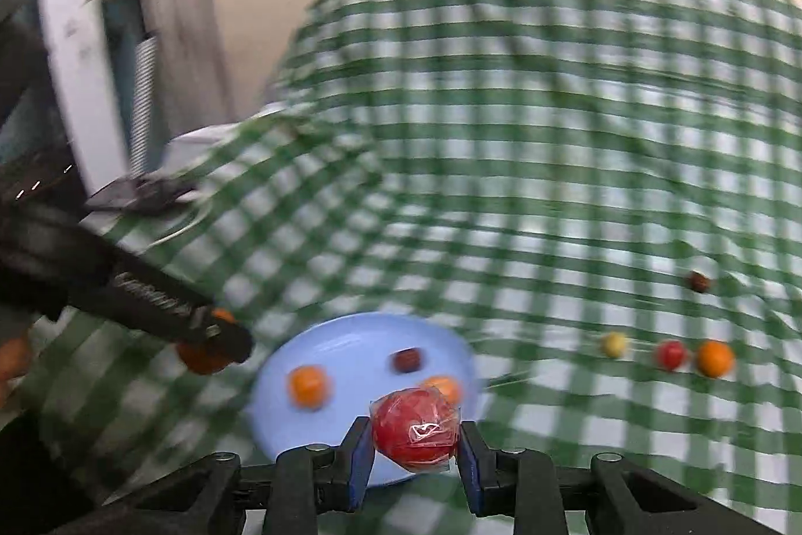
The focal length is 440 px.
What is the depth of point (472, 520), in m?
0.29
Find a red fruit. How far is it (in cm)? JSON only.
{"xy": [670, 354], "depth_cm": 36.7}
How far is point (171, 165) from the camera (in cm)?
50.5
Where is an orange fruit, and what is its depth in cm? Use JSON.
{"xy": [715, 356], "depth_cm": 35.4}
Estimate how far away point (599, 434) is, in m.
0.33
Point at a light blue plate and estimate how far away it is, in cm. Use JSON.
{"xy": [354, 346], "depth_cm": 43.2}
